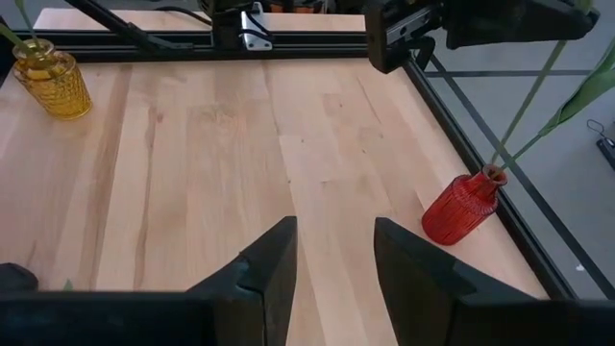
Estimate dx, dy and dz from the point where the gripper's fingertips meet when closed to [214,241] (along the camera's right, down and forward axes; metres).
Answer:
(-0.128, 0.064, 0.275)

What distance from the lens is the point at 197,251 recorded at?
1.226 ft

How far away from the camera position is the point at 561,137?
2006mm

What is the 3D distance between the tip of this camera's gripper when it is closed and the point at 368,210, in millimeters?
342

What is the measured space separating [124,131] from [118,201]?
5.02 inches

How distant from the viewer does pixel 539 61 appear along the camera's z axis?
8.362ft

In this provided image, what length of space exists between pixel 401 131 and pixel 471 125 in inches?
65.18

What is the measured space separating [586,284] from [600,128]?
1330mm

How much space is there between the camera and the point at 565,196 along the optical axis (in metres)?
1.70

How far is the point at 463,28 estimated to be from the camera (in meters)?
0.23

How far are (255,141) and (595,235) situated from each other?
1.91m

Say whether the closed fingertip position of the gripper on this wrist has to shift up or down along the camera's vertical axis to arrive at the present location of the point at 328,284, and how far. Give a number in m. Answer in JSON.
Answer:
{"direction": "down", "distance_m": 0.112}

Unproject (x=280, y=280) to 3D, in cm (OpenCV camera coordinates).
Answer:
(-0.7, 2.4, 7.0)

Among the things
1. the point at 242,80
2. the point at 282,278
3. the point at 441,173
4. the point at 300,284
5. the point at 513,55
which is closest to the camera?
the point at 282,278

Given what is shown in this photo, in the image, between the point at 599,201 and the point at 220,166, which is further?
the point at 599,201

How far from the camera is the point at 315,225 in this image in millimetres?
416

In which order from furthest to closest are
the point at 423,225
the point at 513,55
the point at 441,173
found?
the point at 513,55
the point at 441,173
the point at 423,225

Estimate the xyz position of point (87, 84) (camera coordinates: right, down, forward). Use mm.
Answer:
(-374, -153, 520)

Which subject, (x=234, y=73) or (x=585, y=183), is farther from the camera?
(x=585, y=183)

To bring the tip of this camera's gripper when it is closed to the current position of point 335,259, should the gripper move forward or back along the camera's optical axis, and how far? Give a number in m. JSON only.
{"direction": "forward", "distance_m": 0.281}

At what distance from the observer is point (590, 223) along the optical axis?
1610 mm

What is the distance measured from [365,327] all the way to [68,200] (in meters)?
0.40

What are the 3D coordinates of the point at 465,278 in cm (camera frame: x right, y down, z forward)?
(3.2, 2.1, 6.4)

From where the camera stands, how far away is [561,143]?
1.97 m

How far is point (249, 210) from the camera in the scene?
1.368ft

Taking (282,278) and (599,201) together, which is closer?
(282,278)

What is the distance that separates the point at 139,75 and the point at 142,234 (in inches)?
12.54
